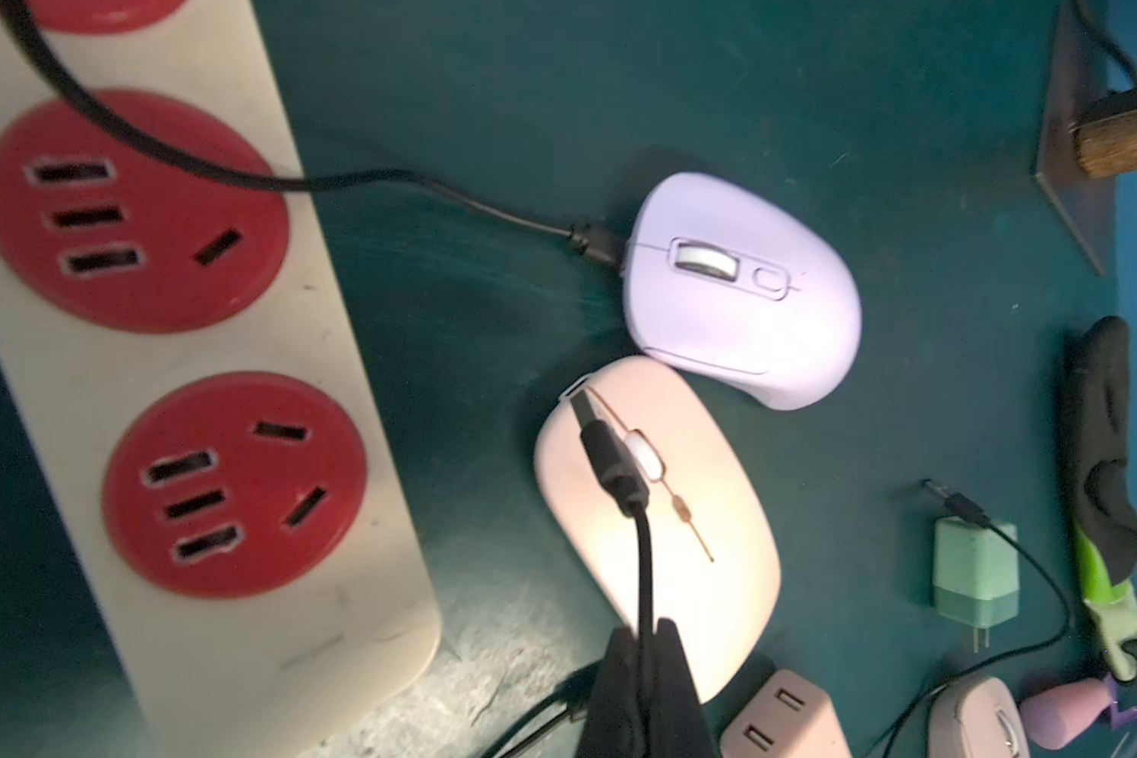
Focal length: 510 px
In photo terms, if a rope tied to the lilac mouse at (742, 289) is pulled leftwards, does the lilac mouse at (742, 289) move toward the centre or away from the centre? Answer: toward the centre
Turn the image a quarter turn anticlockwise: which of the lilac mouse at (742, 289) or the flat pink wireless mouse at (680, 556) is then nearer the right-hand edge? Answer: the flat pink wireless mouse
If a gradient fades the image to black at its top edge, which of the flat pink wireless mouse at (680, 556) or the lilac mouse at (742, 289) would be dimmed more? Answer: the lilac mouse
